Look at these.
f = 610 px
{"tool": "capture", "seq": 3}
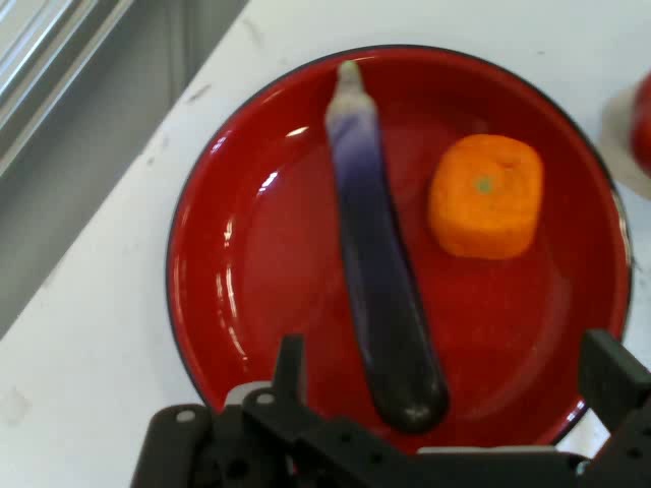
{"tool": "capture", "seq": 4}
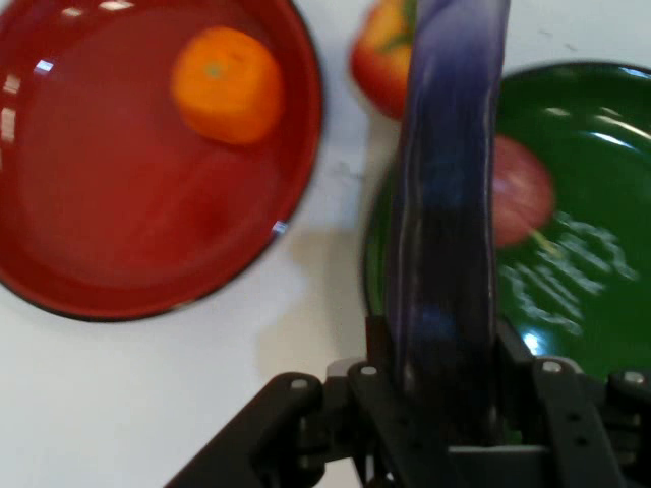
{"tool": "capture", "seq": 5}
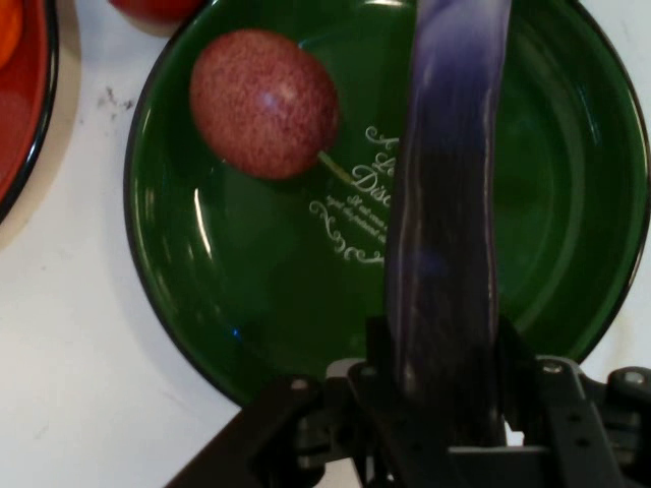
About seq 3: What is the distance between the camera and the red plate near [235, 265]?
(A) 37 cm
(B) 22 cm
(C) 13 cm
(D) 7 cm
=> A
